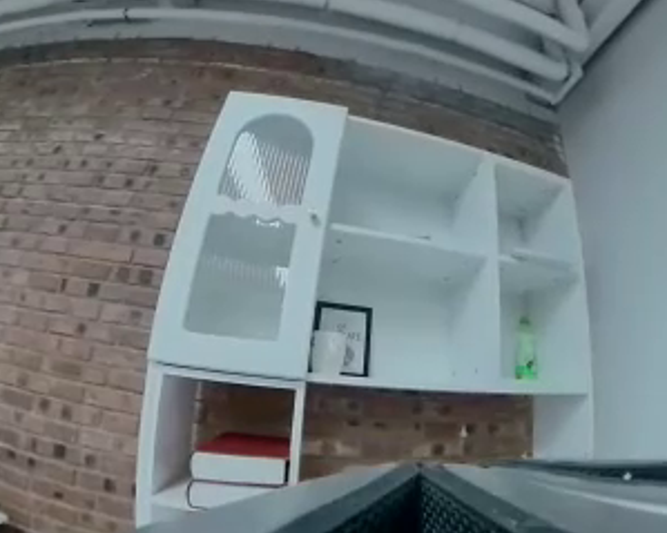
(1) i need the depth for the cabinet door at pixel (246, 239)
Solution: Roughly 690 millimeters.
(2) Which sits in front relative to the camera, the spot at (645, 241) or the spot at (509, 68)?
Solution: The spot at (645, 241).
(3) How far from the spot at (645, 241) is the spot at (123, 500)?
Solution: Roughly 1785 millimeters.
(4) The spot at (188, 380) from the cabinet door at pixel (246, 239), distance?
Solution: Roughly 342 millimeters.
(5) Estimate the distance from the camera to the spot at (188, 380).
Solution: Roughly 728 millimeters.
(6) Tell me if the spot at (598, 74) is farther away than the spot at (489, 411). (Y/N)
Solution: Y.
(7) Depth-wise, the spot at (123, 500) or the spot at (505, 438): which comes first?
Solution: The spot at (123, 500).
